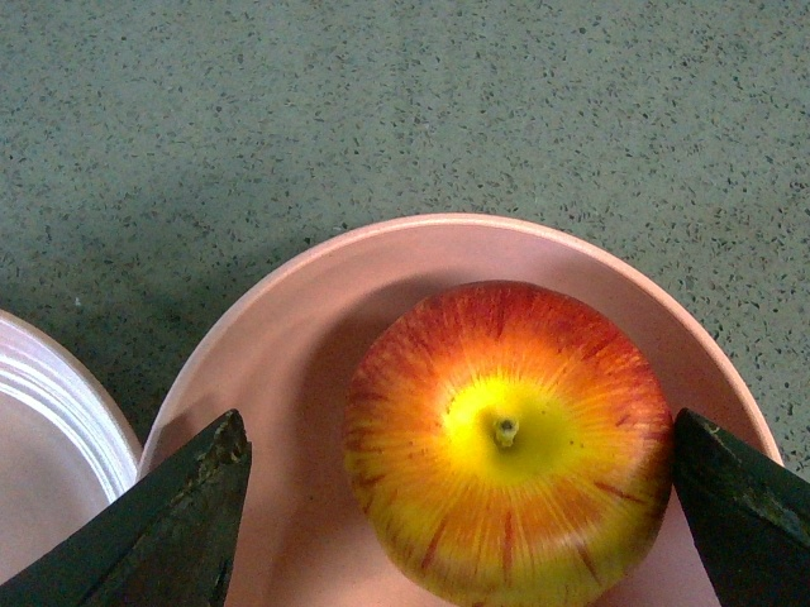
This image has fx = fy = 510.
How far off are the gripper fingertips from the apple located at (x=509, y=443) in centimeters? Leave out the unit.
1.6
